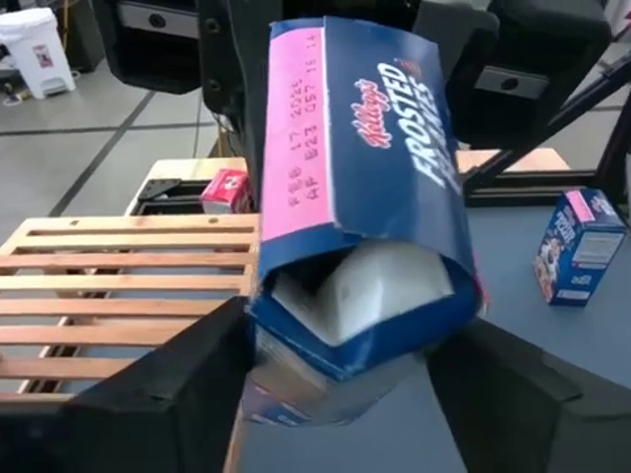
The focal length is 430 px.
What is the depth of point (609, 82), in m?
0.531
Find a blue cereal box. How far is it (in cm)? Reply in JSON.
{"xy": [585, 231], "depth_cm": 43.2}
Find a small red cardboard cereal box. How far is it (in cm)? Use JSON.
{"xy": [225, 196], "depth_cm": 51.2}
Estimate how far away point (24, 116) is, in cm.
326.7
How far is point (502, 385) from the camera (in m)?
0.071
